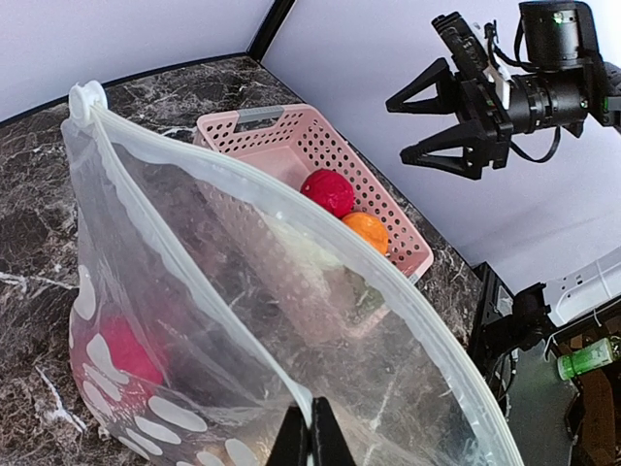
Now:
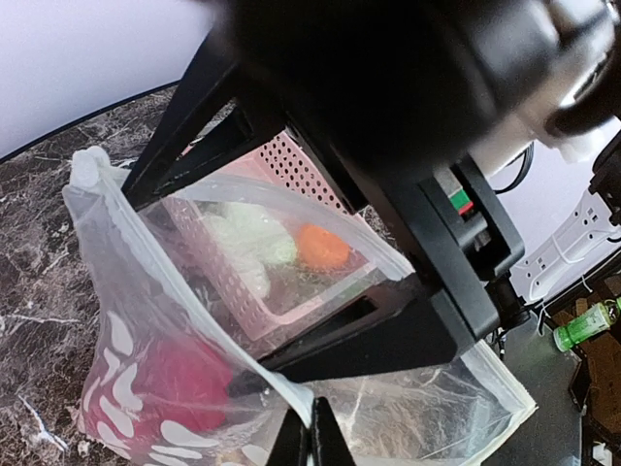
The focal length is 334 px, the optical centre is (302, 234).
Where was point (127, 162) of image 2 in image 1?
[174, 130]
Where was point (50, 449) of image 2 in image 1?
[67, 428]
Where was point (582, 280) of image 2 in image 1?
[593, 313]
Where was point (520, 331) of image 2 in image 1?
[529, 355]
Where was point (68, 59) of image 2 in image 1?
[125, 13]
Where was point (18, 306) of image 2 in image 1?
[44, 268]
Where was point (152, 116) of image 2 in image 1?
[202, 86]
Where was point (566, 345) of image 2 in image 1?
[568, 374]
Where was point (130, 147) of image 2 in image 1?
[178, 114]
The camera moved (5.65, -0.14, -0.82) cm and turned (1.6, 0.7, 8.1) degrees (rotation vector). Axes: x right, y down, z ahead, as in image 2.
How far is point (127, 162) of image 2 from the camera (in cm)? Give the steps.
Match in image 1: (174, 130)
Lens distortion: too large to triangulate
Depth by eye ≈ 44.4 cm
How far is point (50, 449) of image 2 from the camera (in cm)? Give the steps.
Match in image 1: (67, 428)
Lens distortion: too large to triangulate
Depth by eye ≈ 20.1 cm
